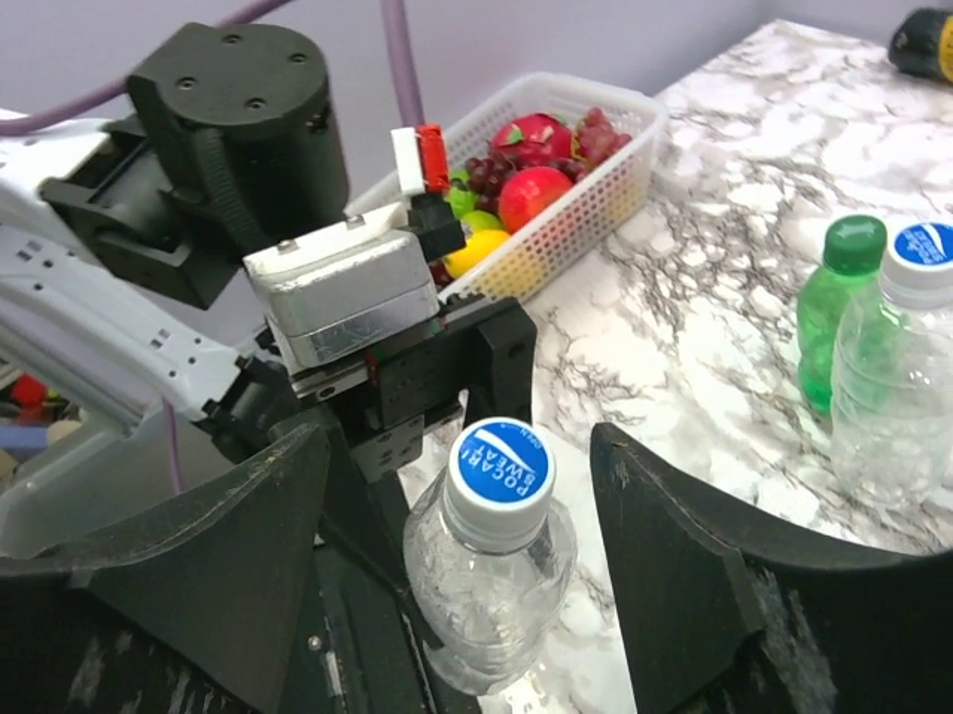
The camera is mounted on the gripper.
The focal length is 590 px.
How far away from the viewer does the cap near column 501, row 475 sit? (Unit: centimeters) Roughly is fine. 15
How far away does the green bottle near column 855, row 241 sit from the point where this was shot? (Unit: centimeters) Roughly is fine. 32
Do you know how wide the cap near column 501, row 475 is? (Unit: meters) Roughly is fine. 0.03
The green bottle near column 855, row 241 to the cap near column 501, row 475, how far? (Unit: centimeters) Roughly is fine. 28
